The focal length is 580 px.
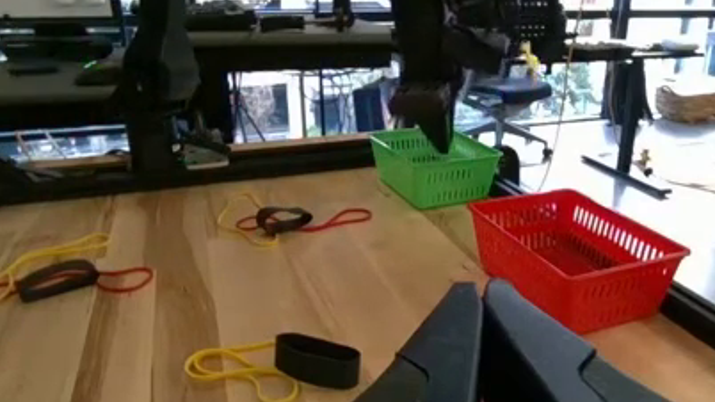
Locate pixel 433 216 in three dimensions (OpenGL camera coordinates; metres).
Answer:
(0.083, -0.016, -0.618)

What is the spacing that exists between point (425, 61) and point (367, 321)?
28.5 cm

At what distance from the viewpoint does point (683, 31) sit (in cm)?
446.8

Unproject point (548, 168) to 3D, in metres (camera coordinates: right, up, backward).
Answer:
(1.132, 0.195, -3.304)

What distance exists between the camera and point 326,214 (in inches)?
24.97

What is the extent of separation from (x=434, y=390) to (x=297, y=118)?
3.67m

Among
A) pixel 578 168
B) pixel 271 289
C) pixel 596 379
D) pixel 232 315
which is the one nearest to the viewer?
pixel 596 379

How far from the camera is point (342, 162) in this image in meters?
0.79

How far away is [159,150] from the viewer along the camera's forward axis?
2.350ft

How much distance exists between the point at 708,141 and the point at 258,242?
4.23 meters

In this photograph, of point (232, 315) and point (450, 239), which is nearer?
point (232, 315)

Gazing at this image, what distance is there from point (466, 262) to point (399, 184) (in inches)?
7.18

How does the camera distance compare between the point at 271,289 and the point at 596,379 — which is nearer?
the point at 596,379

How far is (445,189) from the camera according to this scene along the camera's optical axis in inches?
24.81

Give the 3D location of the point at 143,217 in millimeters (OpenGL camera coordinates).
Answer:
(-224, -18, -641)

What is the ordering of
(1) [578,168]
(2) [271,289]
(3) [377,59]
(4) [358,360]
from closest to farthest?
(4) [358,360] → (2) [271,289] → (3) [377,59] → (1) [578,168]

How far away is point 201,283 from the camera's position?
19.60 inches

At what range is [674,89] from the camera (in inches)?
168.41

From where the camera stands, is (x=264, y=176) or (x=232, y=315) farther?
(x=264, y=176)

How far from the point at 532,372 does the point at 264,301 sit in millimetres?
416

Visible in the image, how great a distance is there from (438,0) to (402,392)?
0.55m

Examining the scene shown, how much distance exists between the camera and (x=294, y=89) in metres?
3.63

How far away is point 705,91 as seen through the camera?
168.26 inches
